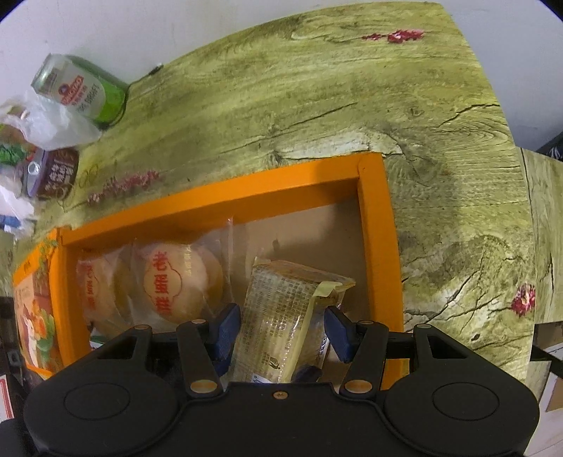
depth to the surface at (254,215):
20 cm
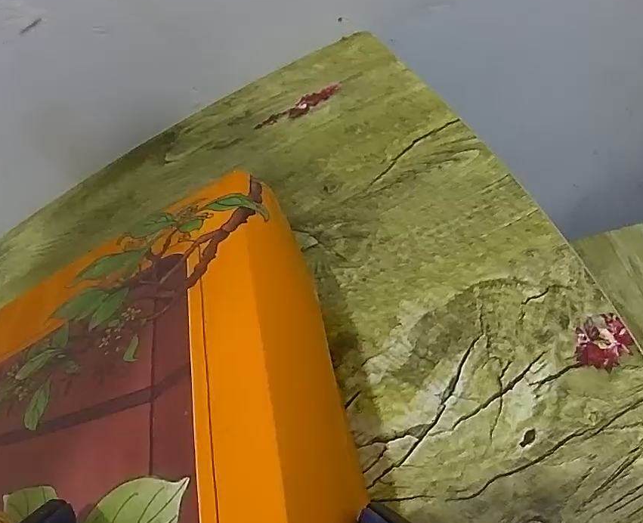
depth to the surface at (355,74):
41 cm
